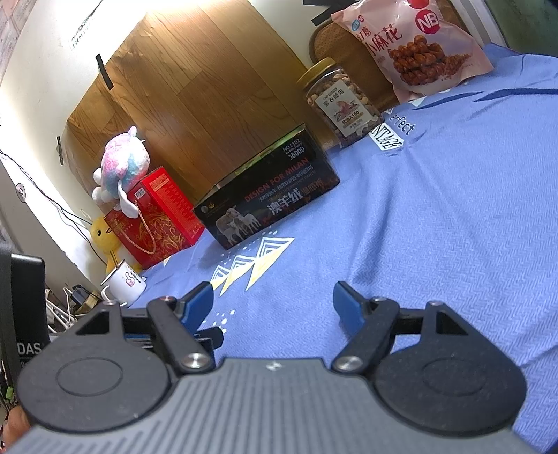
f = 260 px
the depth at pixel <490, 171>? 15.0cm
the depth at the bag @ <415, 44>? 29.0cm
the depth at the jar @ <340, 103>? 40.2cm
the depth at pixel <330, 259>? 21.8cm
